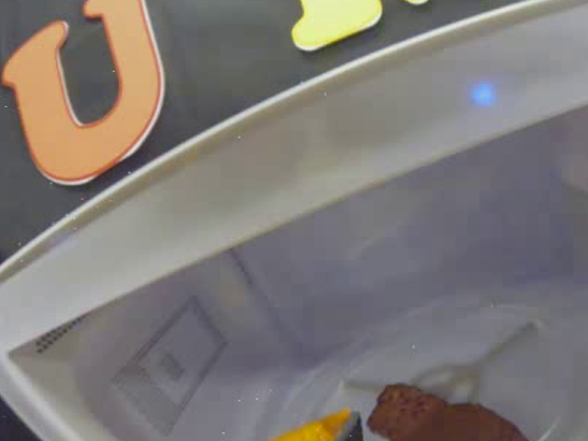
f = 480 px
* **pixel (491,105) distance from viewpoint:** 0.10 metres
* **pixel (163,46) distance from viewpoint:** 0.59 metres
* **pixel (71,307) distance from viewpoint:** 0.14 metres
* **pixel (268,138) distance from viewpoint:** 0.11 metres
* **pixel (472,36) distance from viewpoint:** 0.09 metres
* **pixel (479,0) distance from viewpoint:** 0.48 metres
